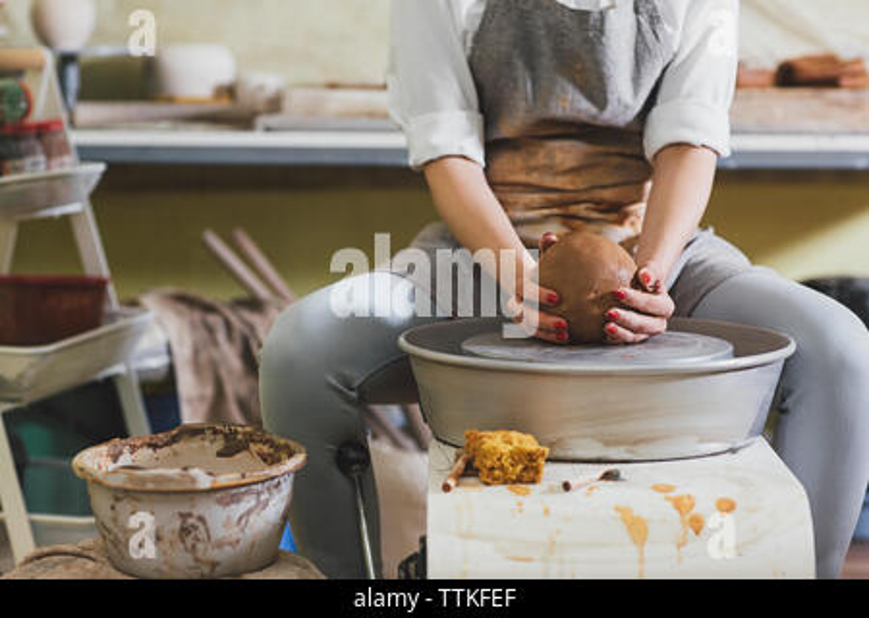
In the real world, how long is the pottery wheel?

Best guess, 0.30 meters.

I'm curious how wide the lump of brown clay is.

About 0.12 meters across.

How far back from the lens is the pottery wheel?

That's 1.77 meters.

